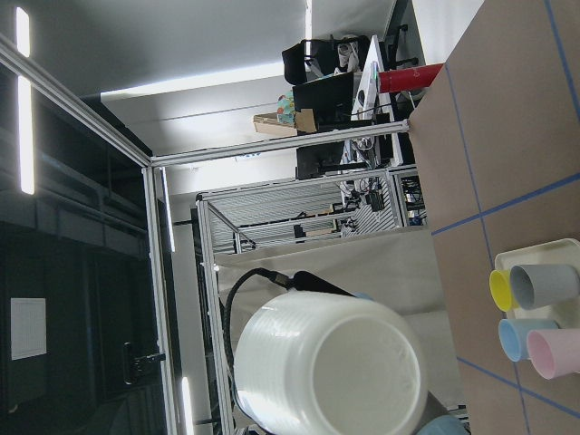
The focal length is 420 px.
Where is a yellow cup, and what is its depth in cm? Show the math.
Pixel: (502, 294)
Opposite edges: (497, 270), (508, 310)
Size in pixels = √((508 - 497)² + (310 - 270)²) = 41 px
True size ≈ 7.4 cm
Distance = focal length × true size / size in pixels = 420 × 7.4 / 41 = 75.8 cm
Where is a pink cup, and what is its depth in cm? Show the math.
Pixel: (553, 348)
Opposite edges: (553, 330), (554, 377)
Size in pixels = √((554 - 553)² + (377 - 330)²) = 47 px
True size ≈ 7.0 cm
Distance = focal length × true size / size in pixels = 420 × 7.0 / 47 = 62.6 cm
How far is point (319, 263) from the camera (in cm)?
195.6
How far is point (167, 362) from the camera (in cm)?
133.6
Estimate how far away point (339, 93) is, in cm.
222.0
